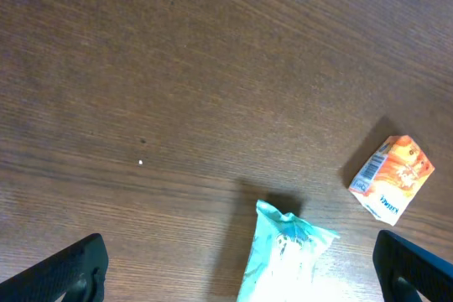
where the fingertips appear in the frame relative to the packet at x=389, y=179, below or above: below
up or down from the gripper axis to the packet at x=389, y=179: down
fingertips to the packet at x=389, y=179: 214 mm
